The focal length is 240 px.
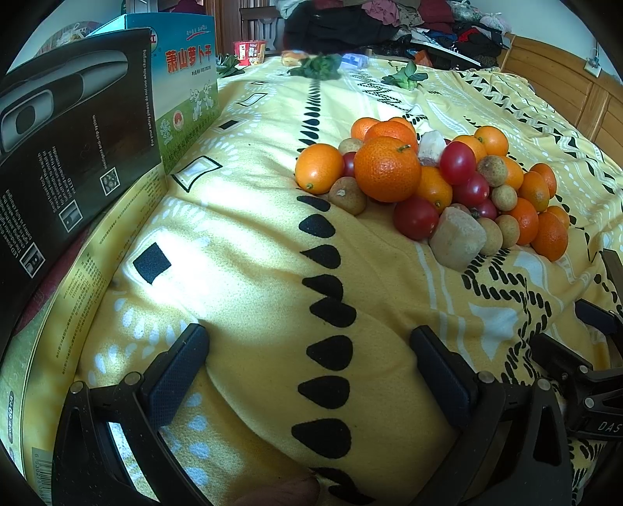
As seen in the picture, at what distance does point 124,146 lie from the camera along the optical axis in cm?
9.3

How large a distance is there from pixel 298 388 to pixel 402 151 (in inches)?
5.02

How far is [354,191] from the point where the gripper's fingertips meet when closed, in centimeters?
8.2

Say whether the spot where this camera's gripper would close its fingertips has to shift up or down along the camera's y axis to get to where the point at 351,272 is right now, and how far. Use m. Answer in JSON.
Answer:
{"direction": "up", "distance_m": 0.029}

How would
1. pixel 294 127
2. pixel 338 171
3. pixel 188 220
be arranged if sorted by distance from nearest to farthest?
1. pixel 188 220
2. pixel 338 171
3. pixel 294 127

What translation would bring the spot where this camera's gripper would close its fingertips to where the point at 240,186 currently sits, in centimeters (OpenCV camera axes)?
(-4.4, -8.0, 0.9)

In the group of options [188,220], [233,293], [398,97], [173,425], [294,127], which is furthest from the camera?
[398,97]

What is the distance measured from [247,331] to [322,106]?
29.0 centimetres

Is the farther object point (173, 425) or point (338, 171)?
point (338, 171)

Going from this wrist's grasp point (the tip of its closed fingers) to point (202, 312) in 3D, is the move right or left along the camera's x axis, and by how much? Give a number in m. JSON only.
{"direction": "left", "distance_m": 0.047}

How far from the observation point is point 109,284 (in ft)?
0.328

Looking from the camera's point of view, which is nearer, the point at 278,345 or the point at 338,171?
the point at 278,345

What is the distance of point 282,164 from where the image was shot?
0.172m

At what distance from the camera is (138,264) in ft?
0.343

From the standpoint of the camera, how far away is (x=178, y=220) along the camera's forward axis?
12.2 centimetres

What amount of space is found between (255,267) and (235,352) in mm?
38

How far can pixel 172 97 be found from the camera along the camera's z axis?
0.497 ft

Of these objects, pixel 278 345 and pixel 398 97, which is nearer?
pixel 278 345

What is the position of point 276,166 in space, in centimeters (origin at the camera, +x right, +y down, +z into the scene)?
(-2.5, -6.7, 16.5)

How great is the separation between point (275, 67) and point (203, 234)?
748mm

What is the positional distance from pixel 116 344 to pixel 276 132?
21.4cm

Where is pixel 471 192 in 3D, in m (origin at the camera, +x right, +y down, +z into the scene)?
(0.112, -0.047, 0.136)

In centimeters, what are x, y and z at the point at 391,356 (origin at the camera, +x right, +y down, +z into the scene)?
(3.2, 3.9, 8.7)

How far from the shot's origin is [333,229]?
0.121 meters

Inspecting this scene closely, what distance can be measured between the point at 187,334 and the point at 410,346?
0.304 ft

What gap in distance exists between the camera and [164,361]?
67mm

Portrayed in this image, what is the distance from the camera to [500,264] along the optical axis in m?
0.120
